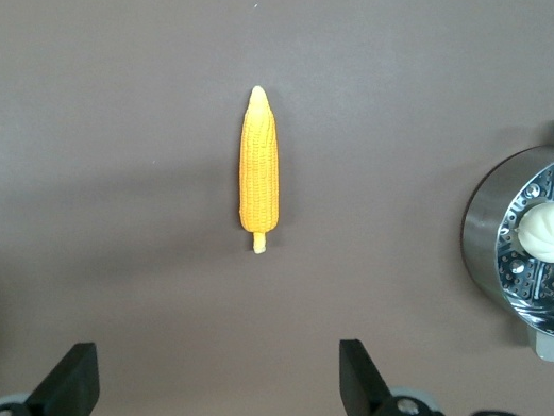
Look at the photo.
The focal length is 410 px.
Question: What's your best estimate of how long the corn is (centimeters)? Return JSON.
Answer: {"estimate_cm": 20.8}

Question: 7.5 cm of clearance, enough for the corn? Return JSON.
Answer: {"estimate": true}

Question: Quick one: depth of the corn (centimeters)? Return JSON.
Answer: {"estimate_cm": 49.8}

